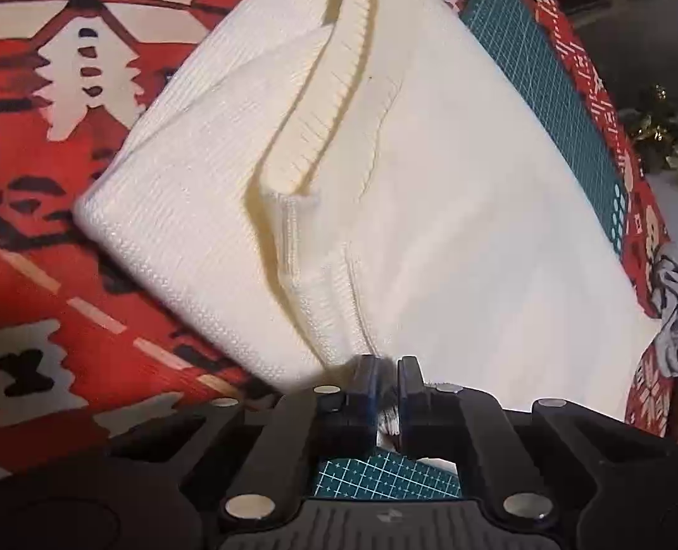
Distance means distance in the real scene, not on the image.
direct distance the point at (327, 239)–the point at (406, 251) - 4.1 centimeters
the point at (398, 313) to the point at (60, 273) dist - 11.8 centimeters
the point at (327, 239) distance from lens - 15.5 centimeters
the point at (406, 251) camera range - 18.2 centimeters
